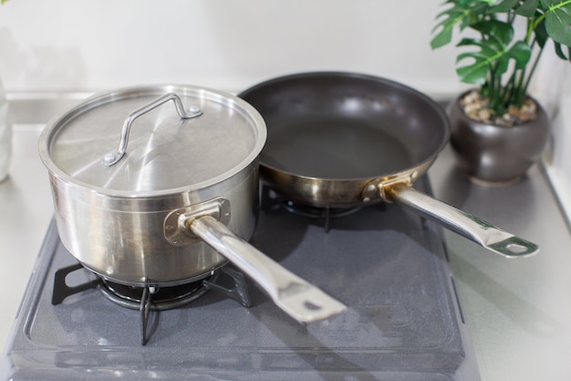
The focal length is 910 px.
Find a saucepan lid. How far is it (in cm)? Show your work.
Location: (152, 140)
Edges: (39, 149), (265, 131)
Size in the image = sqrt((265 - 39)^2 + (149 - 131)^2) = 227 px
True size ≈ 21.3 cm
Distance = focal length * true size / size in the image = 910 * 21.3 / 227 = 85.4 cm
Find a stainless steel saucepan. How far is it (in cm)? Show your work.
Location: (165, 192)
Edges: (53, 121), (343, 307)
Size in the image = sqrt((343 - 53)^2 + (307 - 121)^2) = 345 px
True size ≈ 31.0 cm
Distance = focal length * true size / size in the image = 910 * 31.0 / 345 = 81.8 cm
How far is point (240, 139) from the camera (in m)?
0.871
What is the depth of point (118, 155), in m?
0.823
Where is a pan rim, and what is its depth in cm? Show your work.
Location: (365, 78)
Edges: (237, 94), (449, 136)
Size in the image = sqrt((449 - 237)^2 + (136 - 94)^2) = 216 px
True size ≈ 23.7 cm
Distance = focal length * true size / size in the image = 910 * 23.7 / 216 = 99.8 cm
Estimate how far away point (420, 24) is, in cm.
110.1
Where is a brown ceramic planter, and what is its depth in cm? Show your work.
Location: (496, 146)
Edges: (451, 142), (542, 150)
Size in the image = sqrt((542 - 451)^2 + (150 - 142)^2) = 91 px
True size ≈ 10.2 cm
Distance = focal length * true size / size in the image = 910 * 10.2 / 91 = 102.0 cm
